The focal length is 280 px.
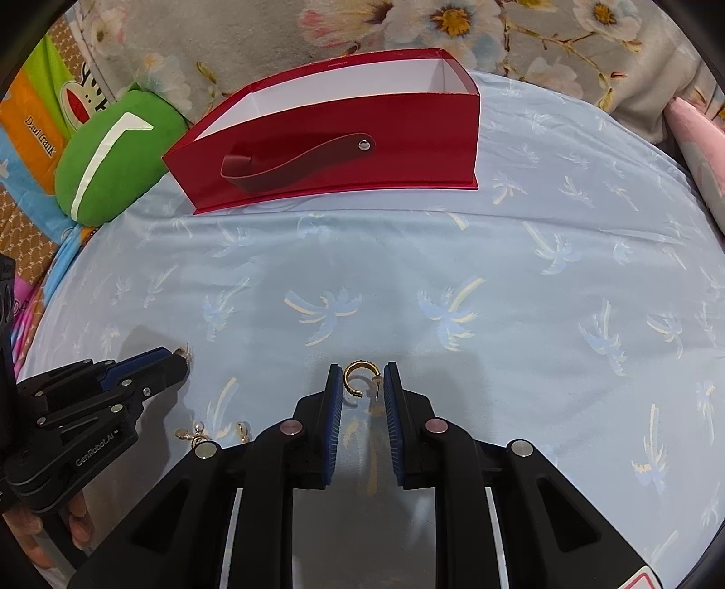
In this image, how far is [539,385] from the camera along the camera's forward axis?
0.123m

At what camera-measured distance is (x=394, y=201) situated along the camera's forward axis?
0.229m

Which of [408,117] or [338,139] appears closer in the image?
[408,117]

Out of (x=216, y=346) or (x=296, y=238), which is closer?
(x=216, y=346)

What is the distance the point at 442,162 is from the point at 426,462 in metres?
0.227

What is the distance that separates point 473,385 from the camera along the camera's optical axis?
131 mm

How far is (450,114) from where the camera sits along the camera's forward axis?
171mm

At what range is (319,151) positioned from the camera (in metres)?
0.204

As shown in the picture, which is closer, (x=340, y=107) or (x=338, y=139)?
(x=340, y=107)

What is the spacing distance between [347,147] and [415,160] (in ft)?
0.192

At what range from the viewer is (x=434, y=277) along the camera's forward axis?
17.2 cm

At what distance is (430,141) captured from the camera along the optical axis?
0.645ft

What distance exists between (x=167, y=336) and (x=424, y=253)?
0.673 feet

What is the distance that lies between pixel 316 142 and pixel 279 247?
9.7 centimetres

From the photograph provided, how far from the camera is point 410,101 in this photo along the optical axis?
0.548 ft

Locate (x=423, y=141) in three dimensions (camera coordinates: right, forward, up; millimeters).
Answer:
(48, 198, 133)

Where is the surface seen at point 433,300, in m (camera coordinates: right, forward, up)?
(0.041, 0.163, 0.003)
